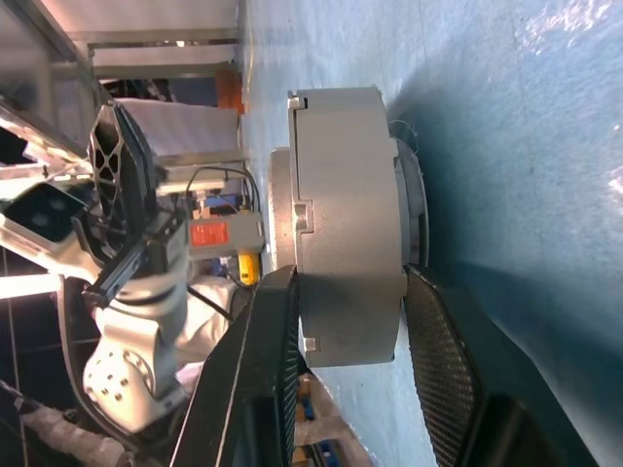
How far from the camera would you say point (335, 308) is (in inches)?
3.75

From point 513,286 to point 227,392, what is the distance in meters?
0.067

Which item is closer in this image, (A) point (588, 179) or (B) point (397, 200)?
(A) point (588, 179)

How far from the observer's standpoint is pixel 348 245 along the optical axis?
0.091 meters

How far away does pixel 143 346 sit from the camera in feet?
0.879

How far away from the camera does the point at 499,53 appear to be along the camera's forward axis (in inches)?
3.31

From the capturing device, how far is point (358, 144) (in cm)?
9.5

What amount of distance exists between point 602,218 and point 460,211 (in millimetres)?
41

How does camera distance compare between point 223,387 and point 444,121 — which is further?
point 444,121

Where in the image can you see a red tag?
[209, 234]

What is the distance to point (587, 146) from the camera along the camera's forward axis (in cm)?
6.7

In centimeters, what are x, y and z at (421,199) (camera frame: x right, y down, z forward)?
(3.2, -0.9, 10.6)

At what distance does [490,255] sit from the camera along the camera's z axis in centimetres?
9.6

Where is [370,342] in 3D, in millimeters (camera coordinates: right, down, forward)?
(17, 29, 101)

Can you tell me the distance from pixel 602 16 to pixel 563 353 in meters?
0.061

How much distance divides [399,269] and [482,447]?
1.57 inches

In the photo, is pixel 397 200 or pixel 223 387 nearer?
pixel 223 387

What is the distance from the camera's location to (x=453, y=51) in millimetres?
101
